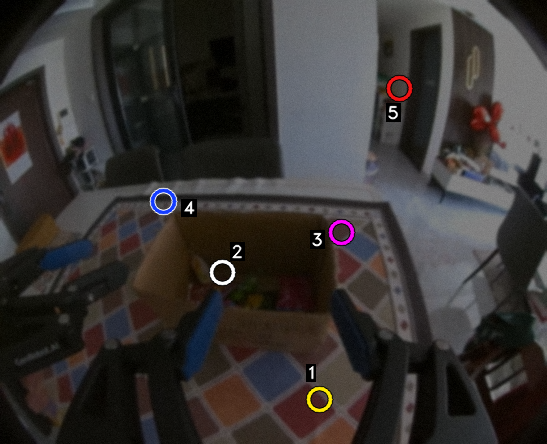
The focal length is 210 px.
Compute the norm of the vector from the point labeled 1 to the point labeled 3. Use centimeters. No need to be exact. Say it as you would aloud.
thirty-five centimetres
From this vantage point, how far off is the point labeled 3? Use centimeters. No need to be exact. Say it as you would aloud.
forty-seven centimetres
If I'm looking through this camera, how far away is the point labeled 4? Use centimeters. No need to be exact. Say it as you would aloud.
sixty centimetres
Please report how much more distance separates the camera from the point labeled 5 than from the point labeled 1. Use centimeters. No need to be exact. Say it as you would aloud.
two hundred eleven centimetres
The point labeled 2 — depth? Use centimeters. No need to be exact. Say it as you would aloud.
thirty-eight centimetres
